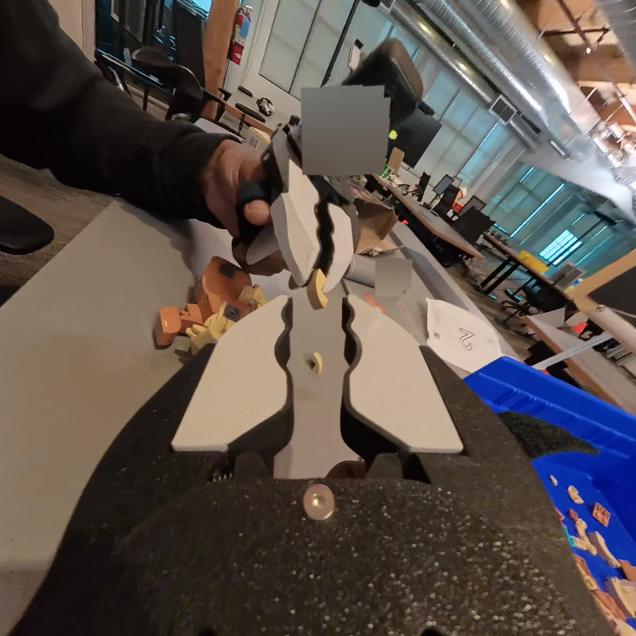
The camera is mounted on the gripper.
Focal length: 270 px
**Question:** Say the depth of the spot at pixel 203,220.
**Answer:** 0.30 m

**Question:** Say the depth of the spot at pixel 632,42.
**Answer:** 2.20 m

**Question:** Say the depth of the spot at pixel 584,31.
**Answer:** 3.25 m

